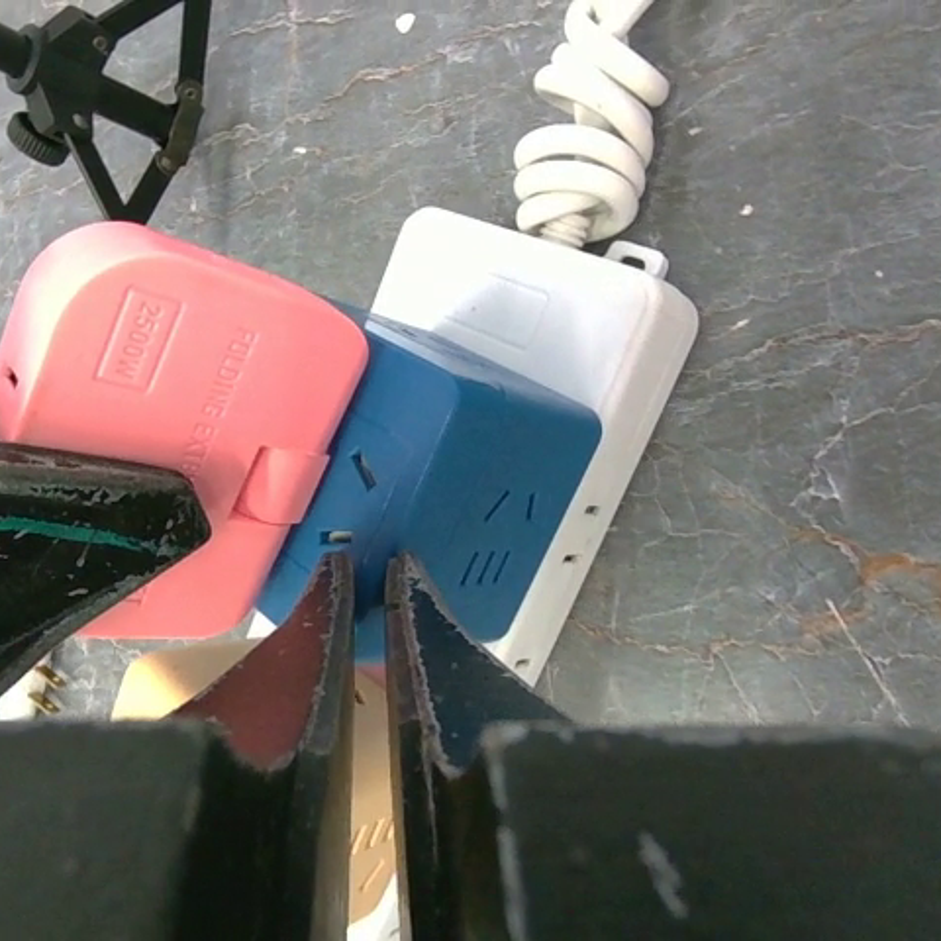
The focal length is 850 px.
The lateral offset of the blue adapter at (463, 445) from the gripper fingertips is 16 mm to the right.
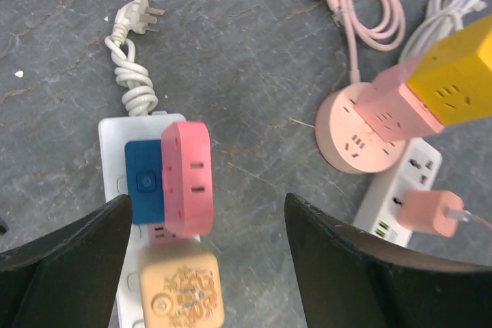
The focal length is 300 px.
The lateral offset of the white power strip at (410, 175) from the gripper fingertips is 225 mm to the right.
